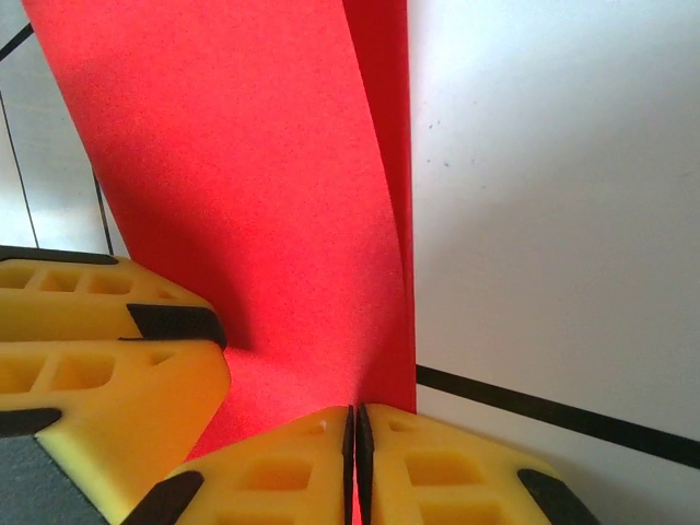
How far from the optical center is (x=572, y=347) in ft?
0.20

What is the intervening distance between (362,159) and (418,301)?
0.03 meters

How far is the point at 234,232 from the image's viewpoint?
0.10 m

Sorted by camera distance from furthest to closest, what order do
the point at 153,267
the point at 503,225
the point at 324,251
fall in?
the point at 153,267 > the point at 324,251 > the point at 503,225

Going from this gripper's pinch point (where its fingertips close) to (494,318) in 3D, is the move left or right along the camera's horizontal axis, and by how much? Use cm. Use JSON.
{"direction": "right", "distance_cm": 2.1}

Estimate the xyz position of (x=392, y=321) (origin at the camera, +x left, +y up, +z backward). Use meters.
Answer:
(-0.008, -0.010, -0.081)

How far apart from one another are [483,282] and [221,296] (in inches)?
2.75

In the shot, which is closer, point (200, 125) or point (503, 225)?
point (503, 225)

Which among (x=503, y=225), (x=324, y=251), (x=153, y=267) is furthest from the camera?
(x=153, y=267)

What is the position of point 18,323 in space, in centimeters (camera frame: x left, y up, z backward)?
(7.7, -1.3, -9.9)

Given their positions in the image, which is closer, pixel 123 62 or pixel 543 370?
pixel 543 370

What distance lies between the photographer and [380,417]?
81 mm

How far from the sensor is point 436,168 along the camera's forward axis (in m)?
0.07

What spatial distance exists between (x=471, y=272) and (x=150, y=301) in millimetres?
81

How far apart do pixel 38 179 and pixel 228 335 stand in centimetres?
15.4

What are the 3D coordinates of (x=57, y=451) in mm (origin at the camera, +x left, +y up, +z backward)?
(50, -32, -74)

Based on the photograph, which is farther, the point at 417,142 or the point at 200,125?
the point at 200,125

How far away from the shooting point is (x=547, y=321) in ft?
0.21

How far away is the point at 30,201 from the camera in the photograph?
8.61 inches

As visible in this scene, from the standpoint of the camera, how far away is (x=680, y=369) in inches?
2.11

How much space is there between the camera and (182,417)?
0.314ft

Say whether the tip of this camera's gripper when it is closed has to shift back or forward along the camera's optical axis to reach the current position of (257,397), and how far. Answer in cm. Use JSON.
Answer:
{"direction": "forward", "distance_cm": 2.3}

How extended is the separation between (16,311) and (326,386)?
73 mm

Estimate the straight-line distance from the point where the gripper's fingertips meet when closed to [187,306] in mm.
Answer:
53

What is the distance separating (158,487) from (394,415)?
0.136 feet

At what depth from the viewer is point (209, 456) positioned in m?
0.07

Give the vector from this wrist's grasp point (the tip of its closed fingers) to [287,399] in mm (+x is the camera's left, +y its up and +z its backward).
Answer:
(18, 1, -15)
